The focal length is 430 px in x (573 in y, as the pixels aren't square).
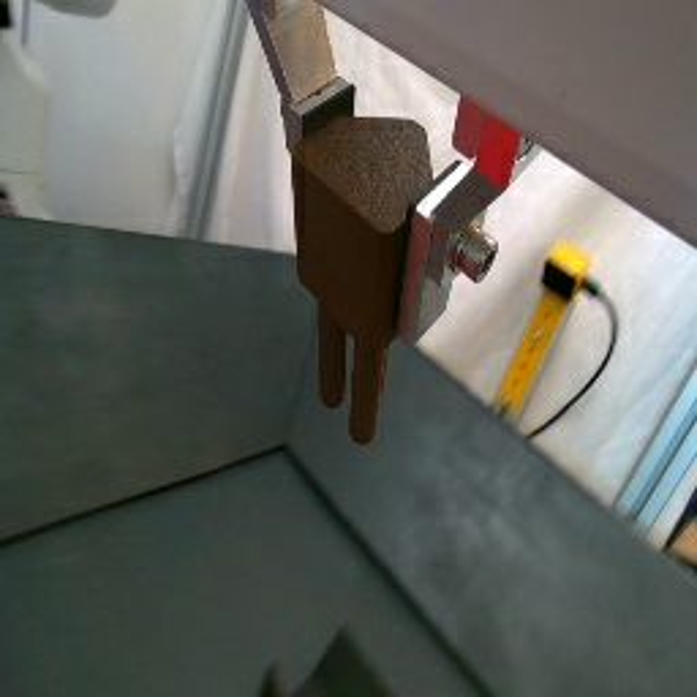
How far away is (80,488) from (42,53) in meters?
0.68

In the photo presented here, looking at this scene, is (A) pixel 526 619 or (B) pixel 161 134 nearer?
(A) pixel 526 619

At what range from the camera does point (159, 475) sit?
0.44 meters

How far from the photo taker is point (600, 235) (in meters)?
0.56

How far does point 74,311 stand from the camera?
401mm

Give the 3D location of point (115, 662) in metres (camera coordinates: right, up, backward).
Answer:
(-0.168, -0.175, -0.315)

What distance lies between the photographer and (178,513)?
1.434ft

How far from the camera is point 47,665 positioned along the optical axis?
0.30 metres

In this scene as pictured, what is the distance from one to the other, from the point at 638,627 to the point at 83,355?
57.8 centimetres

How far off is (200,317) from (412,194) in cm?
43.0

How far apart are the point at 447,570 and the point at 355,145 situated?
1.415 feet

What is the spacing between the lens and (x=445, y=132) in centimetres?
70.6

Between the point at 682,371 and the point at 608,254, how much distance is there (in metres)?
0.14

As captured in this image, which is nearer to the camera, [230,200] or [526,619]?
[526,619]

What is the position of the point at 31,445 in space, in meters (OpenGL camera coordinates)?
(-0.264, -0.060, -0.361)

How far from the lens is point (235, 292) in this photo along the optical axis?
21.65 inches

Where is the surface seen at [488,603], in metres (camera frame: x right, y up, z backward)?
(0.159, -0.202, -0.452)

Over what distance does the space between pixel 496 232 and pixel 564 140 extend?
0.61 meters

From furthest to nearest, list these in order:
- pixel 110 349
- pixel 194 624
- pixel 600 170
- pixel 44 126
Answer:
pixel 44 126 > pixel 110 349 > pixel 194 624 > pixel 600 170

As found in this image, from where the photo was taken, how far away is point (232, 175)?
0.97 metres

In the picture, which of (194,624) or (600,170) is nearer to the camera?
(600,170)

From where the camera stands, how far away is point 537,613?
0.44 meters

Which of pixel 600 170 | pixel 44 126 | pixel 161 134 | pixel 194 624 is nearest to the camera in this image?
pixel 600 170
